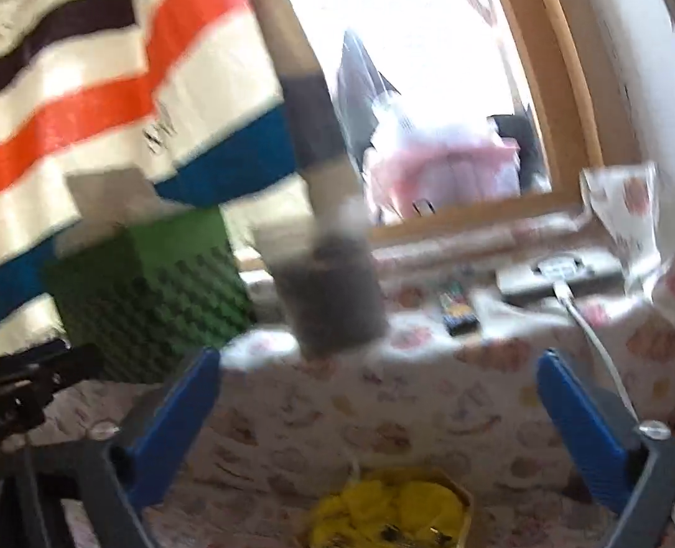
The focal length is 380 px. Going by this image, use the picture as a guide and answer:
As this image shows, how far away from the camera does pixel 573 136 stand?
30.4cm

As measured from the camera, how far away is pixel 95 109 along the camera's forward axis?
1.176ft

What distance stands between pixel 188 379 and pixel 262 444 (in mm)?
249

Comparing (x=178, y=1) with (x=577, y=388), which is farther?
(x=178, y=1)

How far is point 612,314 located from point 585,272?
47 millimetres

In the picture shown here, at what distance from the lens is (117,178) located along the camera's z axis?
0.33 metres

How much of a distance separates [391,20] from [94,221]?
1.796 ft

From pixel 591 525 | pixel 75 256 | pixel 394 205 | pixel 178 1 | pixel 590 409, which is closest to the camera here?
pixel 590 409

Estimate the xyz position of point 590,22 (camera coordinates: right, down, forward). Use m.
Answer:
(0.225, -0.226, 0.230)

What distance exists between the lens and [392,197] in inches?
17.16

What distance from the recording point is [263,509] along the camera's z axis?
305mm

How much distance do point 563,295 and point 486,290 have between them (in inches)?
2.89

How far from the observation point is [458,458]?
0.840 feet

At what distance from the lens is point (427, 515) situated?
0.23m

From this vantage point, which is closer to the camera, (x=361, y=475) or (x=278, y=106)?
(x=278, y=106)

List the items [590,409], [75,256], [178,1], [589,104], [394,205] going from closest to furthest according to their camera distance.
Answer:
1. [590,409]
2. [178,1]
3. [589,104]
4. [75,256]
5. [394,205]

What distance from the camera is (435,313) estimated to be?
0.29m

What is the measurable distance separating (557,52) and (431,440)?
0.38 meters

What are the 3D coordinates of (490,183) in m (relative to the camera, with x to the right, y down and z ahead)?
(0.179, -0.105, 0.412)

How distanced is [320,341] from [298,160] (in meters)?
0.13

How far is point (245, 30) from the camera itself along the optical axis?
0.732ft

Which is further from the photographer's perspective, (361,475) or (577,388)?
(361,475)

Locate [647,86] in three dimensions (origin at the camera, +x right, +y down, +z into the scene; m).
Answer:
(0.245, -0.146, 0.200)
